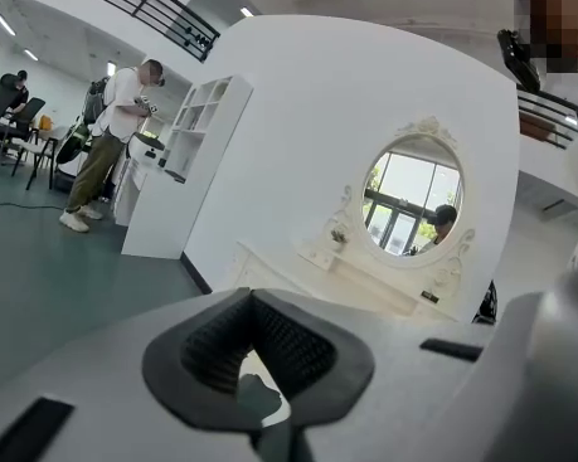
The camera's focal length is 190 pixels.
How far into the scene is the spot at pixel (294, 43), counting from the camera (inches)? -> Roughly 52.5 inches.
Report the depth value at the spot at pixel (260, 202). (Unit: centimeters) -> 129.7 centimeters, roughly.
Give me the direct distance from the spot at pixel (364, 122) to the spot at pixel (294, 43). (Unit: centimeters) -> ~130.6 centimeters
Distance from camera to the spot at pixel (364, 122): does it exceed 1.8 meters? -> No
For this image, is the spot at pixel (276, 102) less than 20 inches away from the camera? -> No
